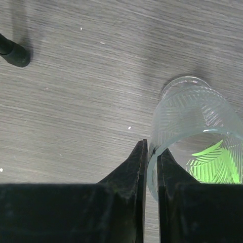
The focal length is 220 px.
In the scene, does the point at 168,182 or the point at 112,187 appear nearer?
the point at 112,187

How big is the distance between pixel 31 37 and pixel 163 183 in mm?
195

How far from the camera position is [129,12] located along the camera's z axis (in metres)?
0.193

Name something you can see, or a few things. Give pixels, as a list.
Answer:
- clear patterned tumbler (205, 131)

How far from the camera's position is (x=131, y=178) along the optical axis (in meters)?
0.085

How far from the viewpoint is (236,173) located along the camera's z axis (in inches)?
5.29

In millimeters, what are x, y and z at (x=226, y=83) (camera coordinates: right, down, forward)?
(105, -39, 206)

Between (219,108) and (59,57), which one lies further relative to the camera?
(59,57)

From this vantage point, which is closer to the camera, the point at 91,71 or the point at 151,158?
the point at 151,158

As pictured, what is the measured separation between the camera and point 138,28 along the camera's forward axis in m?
0.197

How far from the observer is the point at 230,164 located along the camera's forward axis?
14.0cm

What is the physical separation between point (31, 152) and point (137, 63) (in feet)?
0.541

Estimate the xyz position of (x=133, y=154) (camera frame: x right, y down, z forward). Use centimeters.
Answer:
(0.7, 1.8, 12.0)

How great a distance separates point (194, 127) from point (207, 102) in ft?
0.118

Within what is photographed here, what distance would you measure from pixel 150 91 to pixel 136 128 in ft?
0.151

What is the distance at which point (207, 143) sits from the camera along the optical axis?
158 millimetres

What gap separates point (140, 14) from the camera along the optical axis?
0.192 m

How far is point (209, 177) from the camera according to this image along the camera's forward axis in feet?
0.478
